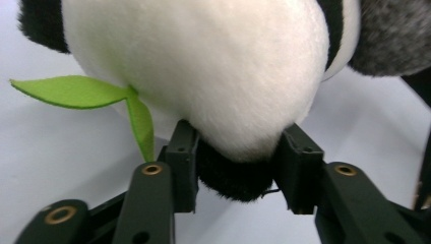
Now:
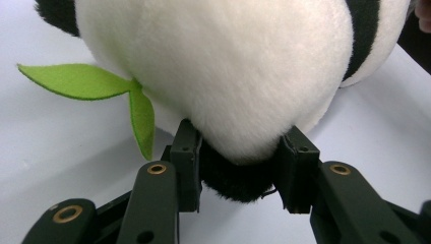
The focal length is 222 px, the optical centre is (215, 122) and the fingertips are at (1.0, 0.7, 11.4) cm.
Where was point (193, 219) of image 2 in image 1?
[189, 220]
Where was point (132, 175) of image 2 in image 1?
[127, 180]
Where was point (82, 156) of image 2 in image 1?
[80, 175]
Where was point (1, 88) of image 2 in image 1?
out of view
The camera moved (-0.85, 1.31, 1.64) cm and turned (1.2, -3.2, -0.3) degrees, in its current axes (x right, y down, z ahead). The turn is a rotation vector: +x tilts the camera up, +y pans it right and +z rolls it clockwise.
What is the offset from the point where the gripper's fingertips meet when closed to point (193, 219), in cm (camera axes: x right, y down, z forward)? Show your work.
Match in image 1: (189, 220)
Lens distortion: small
Without the rotation = (189, 220) rotated by (-1.2, 3.2, 0.3) degrees = (201, 225)
Parallax in x = 201 - 193 = 8 px, too small to triangulate
Estimated depth ≈ 13.1 cm
Right of the camera = (x - centre x) × depth / focal length = (193 - 215) × 13.1 / 222 = -1.3 cm
Down from the camera = (y - centre y) × depth / focal length = (219 - 122) × 13.1 / 222 = 5.7 cm
From the fingertips = (right, down, depth) - fingertips = (-1.3, 5.7, 13.1) - (1.0, 0.7, 11.4) = (-2.3, 5.0, 1.7) cm
Between the fingers? no
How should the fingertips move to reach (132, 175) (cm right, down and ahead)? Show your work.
Match in image 1: (127, 180)
Lens distortion: too large to triangulate
Estimated depth ≈ 12.9 cm
Right of the camera = (x - centre x) × depth / focal length = (132 - 215) × 12.9 / 222 = -4.8 cm
Down from the camera = (y - centre y) × depth / focal length = (175 - 122) × 12.9 / 222 = 3.1 cm
From the fingertips = (right, down, depth) - fingertips = (-4.8, 3.1, 12.9) - (1.0, 0.7, 11.4) = (-5.8, 2.4, 1.5) cm
Between the fingers? no
